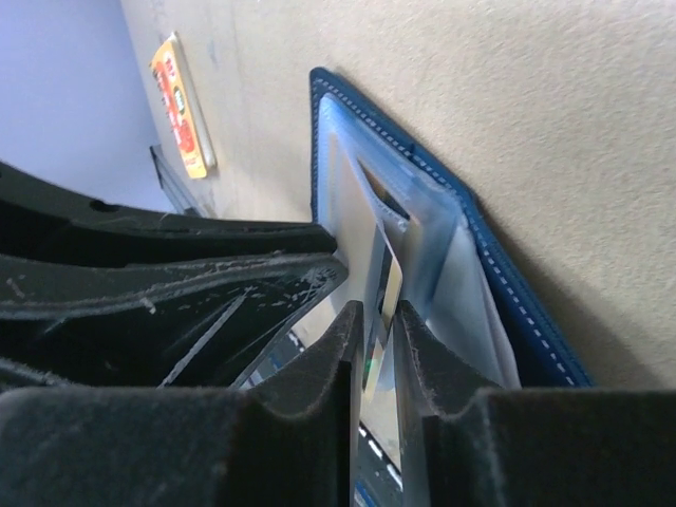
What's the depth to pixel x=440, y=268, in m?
~0.136 meters
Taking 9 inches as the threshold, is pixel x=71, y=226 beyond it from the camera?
no
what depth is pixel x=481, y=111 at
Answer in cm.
~11.2 centimeters
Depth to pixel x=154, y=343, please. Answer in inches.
~5.9 inches
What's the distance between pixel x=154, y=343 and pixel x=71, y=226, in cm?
~4.7 centimeters
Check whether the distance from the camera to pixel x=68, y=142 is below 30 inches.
yes
